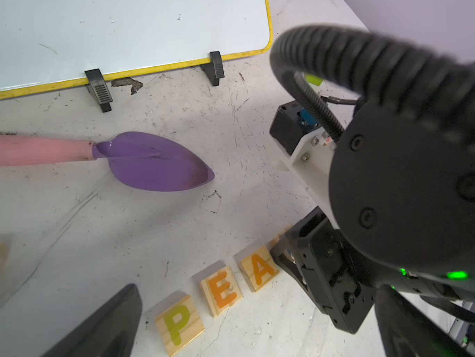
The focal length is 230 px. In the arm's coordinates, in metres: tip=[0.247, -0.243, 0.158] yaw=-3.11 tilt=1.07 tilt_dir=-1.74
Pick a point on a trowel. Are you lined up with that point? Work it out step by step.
Trowel: pixel (150, 162)
Where the gripper would land, going straight down: (206, 312)
Error right in the image: about -0.072 m
Error up in the image: about 0.112 m
Image right, in the arm's axes = (cos(yaw), sin(yaw)) = (cos(-3.11), sin(-3.11)) = (-1.000, -0.032)
Image up, in the arm's axes = (-sin(yaw), cos(yaw)) = (0.032, -1.000)
Move = error right * image right + error up * image up = -0.072 * (-1.000, -0.032) + 0.112 * (0.032, -1.000) = (0.076, -0.110) m
Target = tip + move = (0.247, -0.243) + (0.076, -0.110) = (0.323, -0.353) m
Distance to move = sqrt(0.076^2 + (-0.110)^2) = 0.134 m
Lined up (within 0.02 m)? 0.134 >= 0.02, so no
